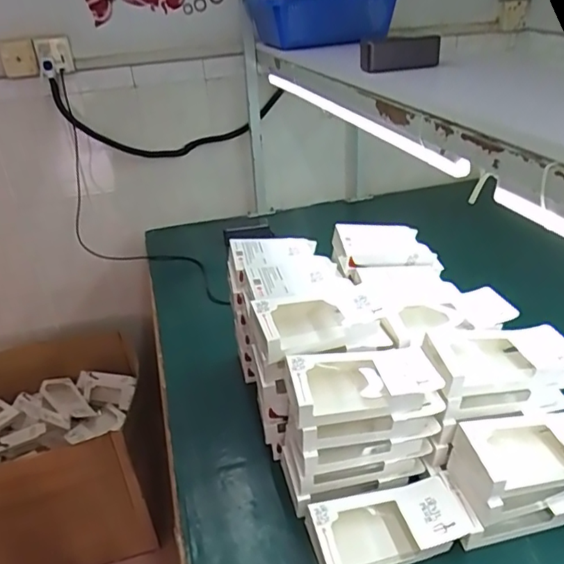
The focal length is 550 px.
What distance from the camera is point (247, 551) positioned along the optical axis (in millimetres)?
704

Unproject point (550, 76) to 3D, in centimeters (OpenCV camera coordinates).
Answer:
(97.0, -74.1, 197.2)

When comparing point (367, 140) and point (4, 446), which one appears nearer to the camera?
point (4, 446)

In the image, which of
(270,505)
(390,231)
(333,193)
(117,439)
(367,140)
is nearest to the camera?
(270,505)

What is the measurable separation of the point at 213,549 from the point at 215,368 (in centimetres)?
43.6

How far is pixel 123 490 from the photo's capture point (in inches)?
57.82

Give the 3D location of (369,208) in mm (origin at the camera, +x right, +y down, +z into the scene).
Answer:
(266, -223, 1658)

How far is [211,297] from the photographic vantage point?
1287 mm

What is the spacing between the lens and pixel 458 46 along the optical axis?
5.752 ft

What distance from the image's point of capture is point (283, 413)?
2.615 feet

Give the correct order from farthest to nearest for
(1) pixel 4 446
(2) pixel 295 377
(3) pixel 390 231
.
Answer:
1. (1) pixel 4 446
2. (3) pixel 390 231
3. (2) pixel 295 377

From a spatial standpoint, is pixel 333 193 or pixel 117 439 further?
pixel 333 193

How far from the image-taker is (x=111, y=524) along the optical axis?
1499 mm

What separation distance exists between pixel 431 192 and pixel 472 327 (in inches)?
28.06

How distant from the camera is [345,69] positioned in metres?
1.451

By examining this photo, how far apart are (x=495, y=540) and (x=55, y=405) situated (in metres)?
1.392

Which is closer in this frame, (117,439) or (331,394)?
(331,394)

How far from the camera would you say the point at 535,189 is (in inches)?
21.73

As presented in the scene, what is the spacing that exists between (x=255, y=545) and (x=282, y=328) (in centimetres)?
30.3

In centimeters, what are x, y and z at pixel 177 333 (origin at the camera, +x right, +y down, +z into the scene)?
(-24.3, 12.0, 127.6)

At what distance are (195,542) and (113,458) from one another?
0.764 meters

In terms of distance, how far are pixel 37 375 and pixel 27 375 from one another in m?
0.028

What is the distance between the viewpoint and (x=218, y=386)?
1.068 metres
